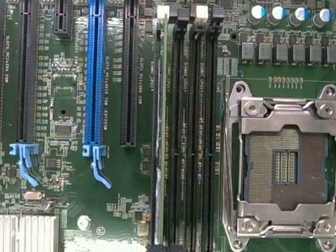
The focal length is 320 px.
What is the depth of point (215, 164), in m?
0.192
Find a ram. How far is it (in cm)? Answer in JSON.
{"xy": [159, 133], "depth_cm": 17.3}
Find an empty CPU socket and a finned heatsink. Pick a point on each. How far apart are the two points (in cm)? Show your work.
Empty CPU socket: at (290, 157), depth ~ 19.2 cm
Finned heatsink: at (18, 250), depth ~ 18.2 cm
Offset across the image ~ 16.9 cm
Depth offset = 19.2 - 18.2 = 1.0 cm
Total distance = sqrt(offset across the image**2 + depth offset**2) = sqrt(16.9**2 + 1.0**2) = 16.9 cm
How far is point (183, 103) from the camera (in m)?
0.193
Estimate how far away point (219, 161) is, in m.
0.193
